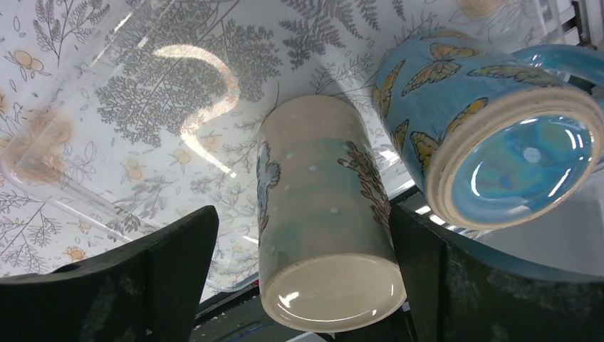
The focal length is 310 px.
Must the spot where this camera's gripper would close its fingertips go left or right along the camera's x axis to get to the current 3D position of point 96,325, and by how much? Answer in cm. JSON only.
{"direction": "left", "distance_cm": 4.3}

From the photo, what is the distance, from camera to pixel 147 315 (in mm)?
85

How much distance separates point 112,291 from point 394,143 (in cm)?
16.6

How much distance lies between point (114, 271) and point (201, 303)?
36.4 cm

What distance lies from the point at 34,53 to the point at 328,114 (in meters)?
0.200

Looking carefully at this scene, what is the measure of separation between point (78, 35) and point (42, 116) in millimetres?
75

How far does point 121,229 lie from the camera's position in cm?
30.5

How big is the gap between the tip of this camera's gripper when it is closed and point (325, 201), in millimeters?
12

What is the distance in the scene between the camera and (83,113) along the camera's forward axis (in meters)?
0.230

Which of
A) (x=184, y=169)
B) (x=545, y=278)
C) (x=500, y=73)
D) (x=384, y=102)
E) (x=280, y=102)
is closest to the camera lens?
(x=545, y=278)

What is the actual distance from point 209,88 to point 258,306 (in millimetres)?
296

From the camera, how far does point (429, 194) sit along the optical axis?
0.508 feet

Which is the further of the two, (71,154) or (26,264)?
(26,264)

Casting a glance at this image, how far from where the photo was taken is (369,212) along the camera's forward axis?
0.498 feet

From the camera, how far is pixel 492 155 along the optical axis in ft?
0.453

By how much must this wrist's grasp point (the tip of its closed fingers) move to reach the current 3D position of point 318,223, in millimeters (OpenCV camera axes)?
(7, 4, -8)

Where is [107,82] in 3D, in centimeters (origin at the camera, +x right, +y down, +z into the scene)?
(-14.1, -6.6, 21.8)

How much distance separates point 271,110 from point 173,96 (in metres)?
0.073

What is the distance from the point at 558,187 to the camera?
0.489 ft

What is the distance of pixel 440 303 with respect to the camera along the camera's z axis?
3.73 inches

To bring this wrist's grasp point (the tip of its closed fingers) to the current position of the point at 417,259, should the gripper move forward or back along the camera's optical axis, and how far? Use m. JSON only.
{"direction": "back", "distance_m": 0.036}

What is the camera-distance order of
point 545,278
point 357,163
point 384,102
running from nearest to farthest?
point 545,278 < point 357,163 < point 384,102

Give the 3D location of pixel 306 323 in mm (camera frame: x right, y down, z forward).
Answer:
(1, 74, 152)

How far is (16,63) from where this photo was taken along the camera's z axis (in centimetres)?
20.6

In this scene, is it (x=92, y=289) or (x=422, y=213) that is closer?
(x=92, y=289)

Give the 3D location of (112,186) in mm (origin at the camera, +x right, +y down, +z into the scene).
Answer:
(-171, 11, 272)

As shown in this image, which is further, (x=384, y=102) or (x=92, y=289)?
(x=384, y=102)
